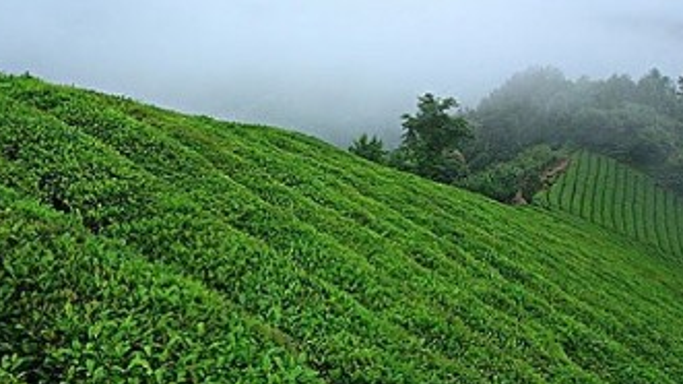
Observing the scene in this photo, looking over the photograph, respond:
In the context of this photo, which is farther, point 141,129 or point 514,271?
point 514,271

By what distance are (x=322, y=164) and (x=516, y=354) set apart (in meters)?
11.2

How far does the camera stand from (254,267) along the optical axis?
385 inches

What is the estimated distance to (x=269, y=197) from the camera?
13989mm

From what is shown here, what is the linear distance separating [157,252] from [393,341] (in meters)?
3.57

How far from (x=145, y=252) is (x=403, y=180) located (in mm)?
17248

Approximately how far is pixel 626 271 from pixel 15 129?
2688cm

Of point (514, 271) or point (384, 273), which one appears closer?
point (384, 273)

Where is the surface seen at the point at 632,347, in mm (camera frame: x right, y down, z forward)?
(7102, 3822, 16677)

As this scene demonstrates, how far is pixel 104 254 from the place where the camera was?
25.8 feet

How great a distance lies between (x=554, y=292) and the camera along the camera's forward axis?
57.8ft

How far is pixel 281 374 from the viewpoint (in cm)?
671

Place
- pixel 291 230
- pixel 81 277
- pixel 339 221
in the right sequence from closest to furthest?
pixel 81 277
pixel 291 230
pixel 339 221

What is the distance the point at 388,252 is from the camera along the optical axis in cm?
1371

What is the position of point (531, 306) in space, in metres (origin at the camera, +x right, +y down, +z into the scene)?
(4.27, 2.60, 15.22)

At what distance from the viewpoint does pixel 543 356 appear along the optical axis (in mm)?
12339

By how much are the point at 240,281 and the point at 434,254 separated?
23.7ft

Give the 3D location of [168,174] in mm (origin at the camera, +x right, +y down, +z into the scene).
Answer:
(-3358, -337, 12338)

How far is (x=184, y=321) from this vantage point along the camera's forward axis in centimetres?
702

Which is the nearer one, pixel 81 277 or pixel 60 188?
pixel 81 277

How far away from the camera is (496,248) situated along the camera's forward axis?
65.2 ft

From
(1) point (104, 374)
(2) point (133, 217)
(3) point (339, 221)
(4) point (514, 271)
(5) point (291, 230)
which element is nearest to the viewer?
(1) point (104, 374)

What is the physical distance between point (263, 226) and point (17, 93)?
23.2 feet
